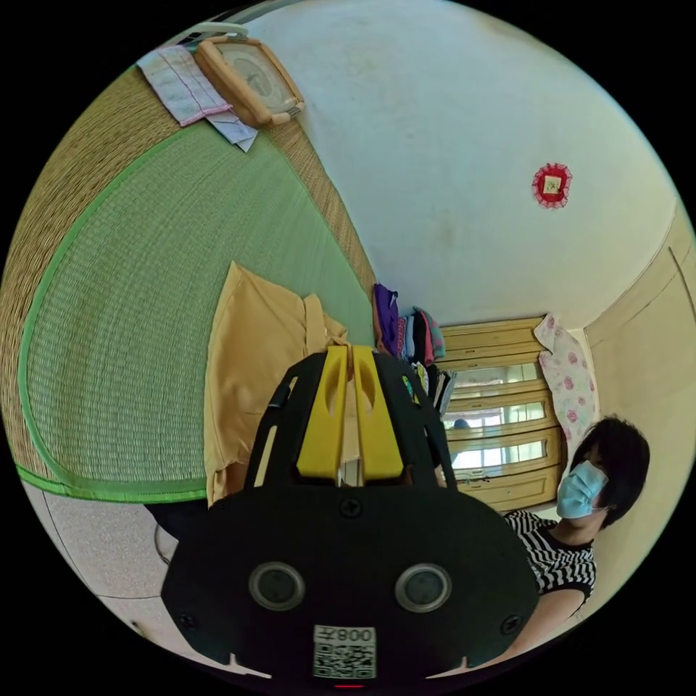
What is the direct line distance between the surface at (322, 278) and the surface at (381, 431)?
roughly 0.680 metres

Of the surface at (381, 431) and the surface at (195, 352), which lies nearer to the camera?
the surface at (381, 431)

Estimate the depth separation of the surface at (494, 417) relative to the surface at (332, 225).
roughly 1.037 metres

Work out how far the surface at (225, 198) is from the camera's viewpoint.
roughly 0.280 metres

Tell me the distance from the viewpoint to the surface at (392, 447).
roughly 0.068 metres

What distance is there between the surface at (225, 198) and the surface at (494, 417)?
roughly 2.565 metres

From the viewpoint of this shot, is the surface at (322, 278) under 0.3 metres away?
no

